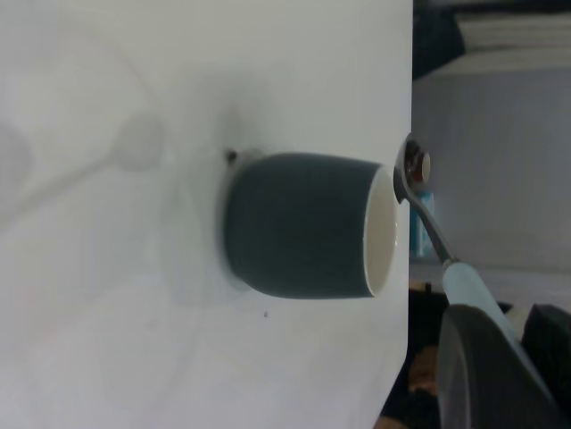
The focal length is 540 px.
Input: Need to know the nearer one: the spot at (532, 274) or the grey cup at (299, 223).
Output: The grey cup at (299, 223)
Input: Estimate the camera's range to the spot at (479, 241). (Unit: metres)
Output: 1.790 m
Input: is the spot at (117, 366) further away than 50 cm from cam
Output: Nope
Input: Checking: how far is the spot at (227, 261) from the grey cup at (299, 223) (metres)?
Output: 0.062 m
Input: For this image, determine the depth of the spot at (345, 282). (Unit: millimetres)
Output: 312 mm
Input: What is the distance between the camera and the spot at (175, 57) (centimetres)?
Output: 29.1 cm
